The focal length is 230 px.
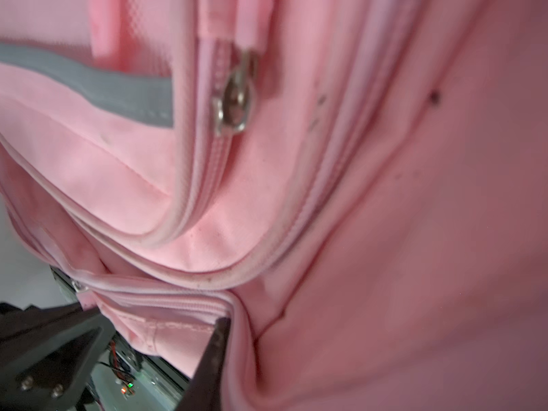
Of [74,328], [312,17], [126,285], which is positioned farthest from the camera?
[74,328]

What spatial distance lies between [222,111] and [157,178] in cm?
3.7

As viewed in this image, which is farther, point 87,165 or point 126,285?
point 126,285

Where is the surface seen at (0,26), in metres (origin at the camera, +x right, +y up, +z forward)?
(-0.104, 0.064, 0.075)

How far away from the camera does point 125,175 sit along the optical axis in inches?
3.07

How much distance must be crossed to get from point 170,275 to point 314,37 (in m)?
0.094

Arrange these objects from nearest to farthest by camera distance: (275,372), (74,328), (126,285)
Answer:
1. (275,372)
2. (126,285)
3. (74,328)

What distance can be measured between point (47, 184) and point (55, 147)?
0.092 feet

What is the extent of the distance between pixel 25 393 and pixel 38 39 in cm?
19.3

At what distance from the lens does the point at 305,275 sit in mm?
81

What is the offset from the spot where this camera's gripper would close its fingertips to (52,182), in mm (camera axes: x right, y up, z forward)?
(-99, 59, 5)

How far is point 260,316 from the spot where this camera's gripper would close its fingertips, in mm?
13

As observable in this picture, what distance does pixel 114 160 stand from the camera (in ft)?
0.252

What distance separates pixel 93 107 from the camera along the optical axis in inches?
2.53

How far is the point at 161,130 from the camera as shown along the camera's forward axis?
0.196 feet

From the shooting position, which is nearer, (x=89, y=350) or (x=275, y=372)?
(x=275, y=372)

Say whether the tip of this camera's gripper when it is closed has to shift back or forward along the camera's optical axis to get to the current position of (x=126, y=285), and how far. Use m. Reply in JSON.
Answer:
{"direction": "forward", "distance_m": 0.021}

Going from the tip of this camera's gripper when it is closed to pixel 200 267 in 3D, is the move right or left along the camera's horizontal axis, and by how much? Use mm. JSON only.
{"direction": "left", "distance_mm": 20}

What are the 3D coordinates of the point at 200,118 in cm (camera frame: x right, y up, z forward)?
(-1.7, 1.9, 5.1)

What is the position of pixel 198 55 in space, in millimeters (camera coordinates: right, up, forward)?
(-15, 28, 45)

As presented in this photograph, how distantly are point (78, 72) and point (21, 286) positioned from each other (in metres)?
0.737

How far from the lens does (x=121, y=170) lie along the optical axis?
7.8 cm

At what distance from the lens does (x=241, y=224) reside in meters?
0.077

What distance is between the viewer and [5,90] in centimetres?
8.7

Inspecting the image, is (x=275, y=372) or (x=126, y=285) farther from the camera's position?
(x=126, y=285)

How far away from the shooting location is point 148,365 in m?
0.358

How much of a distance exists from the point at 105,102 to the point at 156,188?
0.028m
